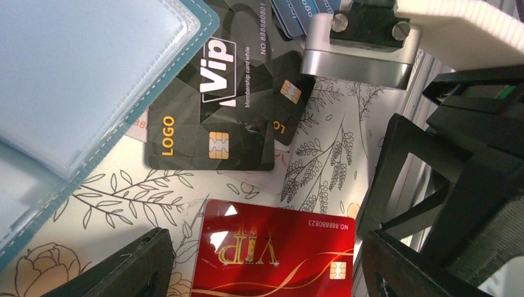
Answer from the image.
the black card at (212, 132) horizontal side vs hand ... left
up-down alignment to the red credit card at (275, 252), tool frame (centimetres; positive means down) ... 2.3
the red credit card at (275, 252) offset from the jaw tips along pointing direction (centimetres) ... 1.8
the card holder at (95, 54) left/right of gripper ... left
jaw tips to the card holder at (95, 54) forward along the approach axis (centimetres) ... 0.7
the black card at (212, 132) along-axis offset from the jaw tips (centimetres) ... 3.1
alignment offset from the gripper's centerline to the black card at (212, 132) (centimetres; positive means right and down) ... -2.3, -3.0
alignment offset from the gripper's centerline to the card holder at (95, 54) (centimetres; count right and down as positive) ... -4.9, -6.4
